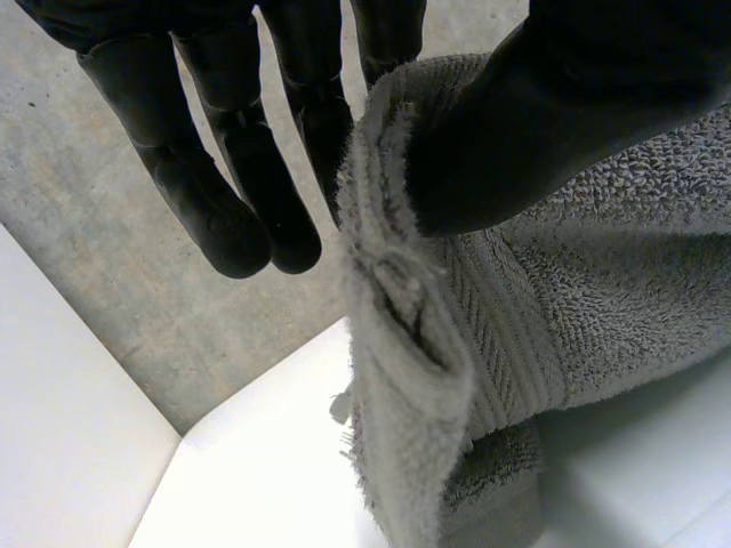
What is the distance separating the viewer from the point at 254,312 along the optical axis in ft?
2.131

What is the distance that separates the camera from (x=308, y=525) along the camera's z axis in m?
0.298

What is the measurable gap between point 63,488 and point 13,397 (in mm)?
99

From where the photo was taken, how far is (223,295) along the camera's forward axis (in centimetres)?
63.9

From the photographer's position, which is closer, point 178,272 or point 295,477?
point 295,477

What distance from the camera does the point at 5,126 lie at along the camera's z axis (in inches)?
22.37

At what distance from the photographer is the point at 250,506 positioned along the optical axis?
1.187 ft

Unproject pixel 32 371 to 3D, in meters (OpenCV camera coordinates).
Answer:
(-0.349, 0.098, 0.464)

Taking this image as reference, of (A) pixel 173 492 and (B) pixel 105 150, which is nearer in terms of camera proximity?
(A) pixel 173 492

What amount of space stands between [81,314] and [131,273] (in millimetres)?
87

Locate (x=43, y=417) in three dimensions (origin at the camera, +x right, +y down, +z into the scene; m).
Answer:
(-0.320, 0.139, 0.440)

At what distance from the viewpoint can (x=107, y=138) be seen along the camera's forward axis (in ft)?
1.934

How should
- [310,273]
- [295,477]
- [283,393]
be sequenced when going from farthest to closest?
[310,273] → [283,393] → [295,477]

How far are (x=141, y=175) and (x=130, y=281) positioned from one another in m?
0.146

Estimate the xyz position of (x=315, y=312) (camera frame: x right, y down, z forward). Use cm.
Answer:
(-7.5, 5.1, 66.5)

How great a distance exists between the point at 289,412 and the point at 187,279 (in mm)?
265

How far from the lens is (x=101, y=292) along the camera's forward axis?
0.612m

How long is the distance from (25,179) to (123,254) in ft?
0.495

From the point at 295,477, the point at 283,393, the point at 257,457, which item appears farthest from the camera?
the point at 283,393

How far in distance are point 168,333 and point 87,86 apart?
344 mm

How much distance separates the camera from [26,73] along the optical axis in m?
0.565

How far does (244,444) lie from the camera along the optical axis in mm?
476

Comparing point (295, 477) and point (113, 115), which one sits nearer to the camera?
point (295, 477)
